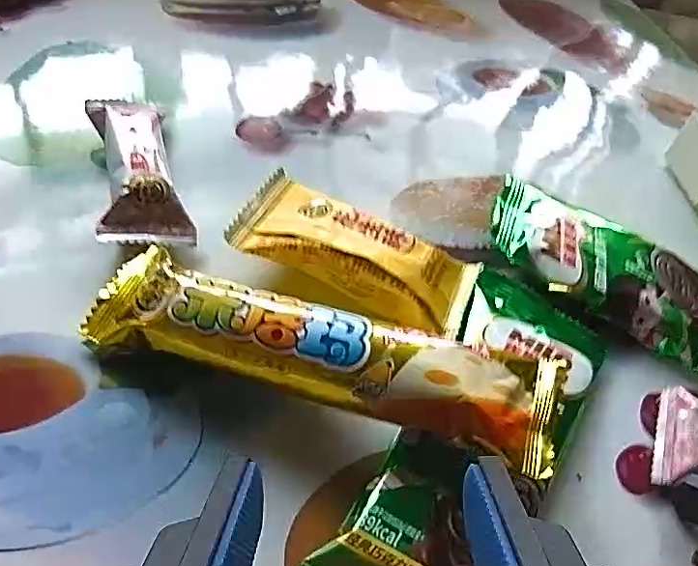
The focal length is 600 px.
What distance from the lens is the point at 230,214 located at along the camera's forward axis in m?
0.21

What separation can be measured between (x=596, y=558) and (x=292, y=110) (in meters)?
0.21

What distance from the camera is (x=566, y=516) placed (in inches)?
6.48

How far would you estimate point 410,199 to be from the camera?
0.23 m

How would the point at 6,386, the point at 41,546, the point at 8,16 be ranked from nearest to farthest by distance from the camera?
the point at 41,546 < the point at 6,386 < the point at 8,16

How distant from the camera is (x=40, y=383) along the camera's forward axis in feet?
0.51

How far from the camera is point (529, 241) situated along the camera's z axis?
217 millimetres

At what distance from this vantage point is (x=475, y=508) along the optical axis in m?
0.11

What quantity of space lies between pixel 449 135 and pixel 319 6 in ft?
0.41

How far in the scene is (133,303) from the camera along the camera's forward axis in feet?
0.51

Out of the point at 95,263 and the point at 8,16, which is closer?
the point at 95,263

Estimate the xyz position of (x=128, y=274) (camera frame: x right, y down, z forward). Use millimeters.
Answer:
(-63, -3, 161)

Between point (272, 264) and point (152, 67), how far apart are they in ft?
0.42

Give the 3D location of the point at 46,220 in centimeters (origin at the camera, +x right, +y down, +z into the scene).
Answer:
(-10.7, -2.3, 19.1)

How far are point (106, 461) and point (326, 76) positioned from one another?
20.1 centimetres

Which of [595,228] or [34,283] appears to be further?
[595,228]

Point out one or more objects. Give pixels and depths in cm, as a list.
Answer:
- long gold bar (324, 352): 14.9 cm

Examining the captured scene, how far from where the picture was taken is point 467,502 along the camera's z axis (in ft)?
0.37
